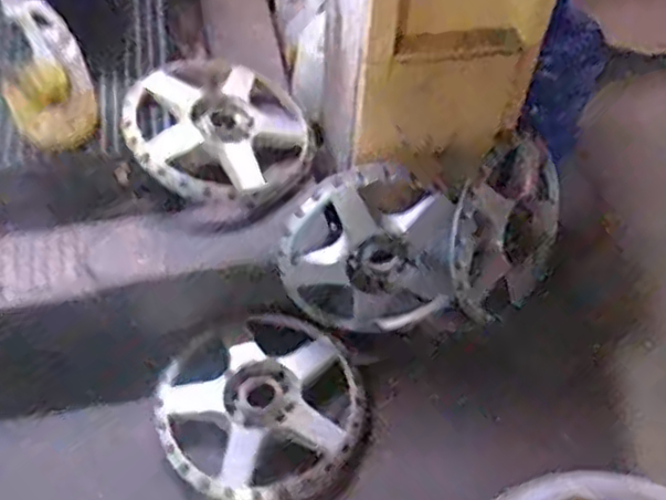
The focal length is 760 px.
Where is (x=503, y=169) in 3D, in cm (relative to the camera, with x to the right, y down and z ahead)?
(31.3, -14.7, 138.4)

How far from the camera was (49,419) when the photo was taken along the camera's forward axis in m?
1.39

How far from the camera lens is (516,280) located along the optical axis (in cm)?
146.9

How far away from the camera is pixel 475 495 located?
1.39m

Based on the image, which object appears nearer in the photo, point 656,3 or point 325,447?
point 325,447

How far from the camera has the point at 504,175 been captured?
1390 mm

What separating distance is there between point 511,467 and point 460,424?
0.423 ft

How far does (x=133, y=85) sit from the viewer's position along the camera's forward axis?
155.6cm

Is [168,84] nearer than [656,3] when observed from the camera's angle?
Yes

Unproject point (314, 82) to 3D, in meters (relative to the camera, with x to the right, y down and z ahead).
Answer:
(-0.038, -0.341, 1.554)

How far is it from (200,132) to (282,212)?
0.24 metres

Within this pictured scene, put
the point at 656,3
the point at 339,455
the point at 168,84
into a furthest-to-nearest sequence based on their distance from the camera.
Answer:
the point at 656,3 > the point at 168,84 > the point at 339,455

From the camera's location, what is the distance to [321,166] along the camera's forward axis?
5.048ft

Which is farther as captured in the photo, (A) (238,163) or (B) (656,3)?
(B) (656,3)

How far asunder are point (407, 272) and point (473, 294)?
13.4 centimetres

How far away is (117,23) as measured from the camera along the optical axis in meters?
1.55

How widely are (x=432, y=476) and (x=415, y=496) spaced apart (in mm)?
52

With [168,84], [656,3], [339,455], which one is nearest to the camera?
[339,455]

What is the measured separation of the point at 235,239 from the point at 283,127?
0.883 feet

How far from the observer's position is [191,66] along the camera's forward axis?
166.4 cm

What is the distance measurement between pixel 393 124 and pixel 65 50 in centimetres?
58.7

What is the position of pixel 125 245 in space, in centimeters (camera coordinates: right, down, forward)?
(-37.9, -0.9, 141.1)

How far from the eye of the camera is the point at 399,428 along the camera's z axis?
142.1 centimetres
